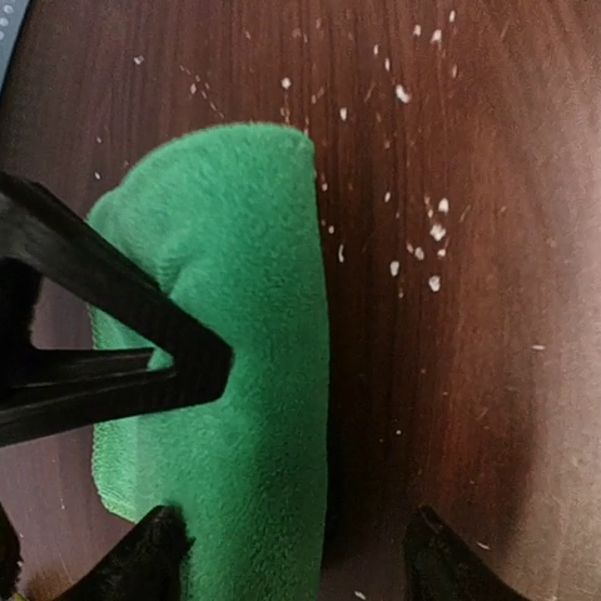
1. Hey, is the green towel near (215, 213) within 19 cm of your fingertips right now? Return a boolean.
true
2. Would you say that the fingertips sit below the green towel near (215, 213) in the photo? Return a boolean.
true
